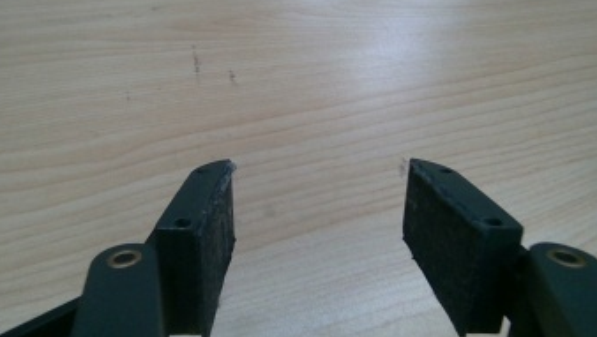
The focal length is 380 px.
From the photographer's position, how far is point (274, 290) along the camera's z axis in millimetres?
159

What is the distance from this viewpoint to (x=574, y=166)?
0.212m

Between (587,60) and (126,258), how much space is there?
0.322 metres

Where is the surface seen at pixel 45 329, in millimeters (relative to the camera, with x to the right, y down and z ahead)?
(-42, 26, 61)

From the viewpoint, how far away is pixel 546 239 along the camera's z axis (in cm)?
18.3

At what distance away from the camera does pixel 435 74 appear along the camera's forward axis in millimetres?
253

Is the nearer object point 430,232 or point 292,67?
point 430,232

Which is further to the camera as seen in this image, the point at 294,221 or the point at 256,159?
the point at 256,159

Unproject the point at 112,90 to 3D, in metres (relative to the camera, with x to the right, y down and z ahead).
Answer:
(-0.112, -0.047, 0.225)

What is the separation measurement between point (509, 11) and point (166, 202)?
0.298 metres

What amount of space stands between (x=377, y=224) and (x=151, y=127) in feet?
0.431

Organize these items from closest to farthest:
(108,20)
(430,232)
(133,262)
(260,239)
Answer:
(133,262) → (430,232) → (260,239) → (108,20)

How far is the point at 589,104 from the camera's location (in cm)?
24.4

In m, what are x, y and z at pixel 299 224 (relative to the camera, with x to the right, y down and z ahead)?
(0.000, 0.026, 0.179)

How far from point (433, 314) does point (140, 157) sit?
0.513 feet

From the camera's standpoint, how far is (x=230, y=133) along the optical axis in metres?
0.211

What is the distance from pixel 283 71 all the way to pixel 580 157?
6.95 inches

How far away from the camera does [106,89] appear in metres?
0.226

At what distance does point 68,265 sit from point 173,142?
7.8 centimetres

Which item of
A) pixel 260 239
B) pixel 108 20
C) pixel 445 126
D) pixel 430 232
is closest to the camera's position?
pixel 430 232

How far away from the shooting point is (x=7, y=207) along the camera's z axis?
0.173 meters

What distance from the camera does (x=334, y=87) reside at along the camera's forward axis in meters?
0.240

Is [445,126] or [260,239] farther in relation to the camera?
[445,126]
